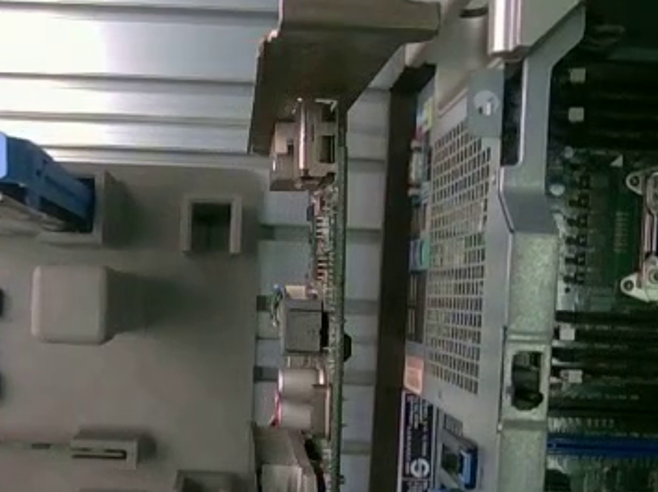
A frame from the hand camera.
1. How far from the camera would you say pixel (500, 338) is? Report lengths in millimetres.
That's 252 mm.
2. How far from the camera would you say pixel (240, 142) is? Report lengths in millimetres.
That's 415 mm.
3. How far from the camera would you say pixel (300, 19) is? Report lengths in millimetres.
That's 112 mm.
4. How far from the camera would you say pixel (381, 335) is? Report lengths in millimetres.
That's 399 mm.
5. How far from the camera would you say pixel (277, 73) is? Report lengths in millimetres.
That's 131 mm.
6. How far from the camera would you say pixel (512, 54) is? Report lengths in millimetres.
That's 268 mm.
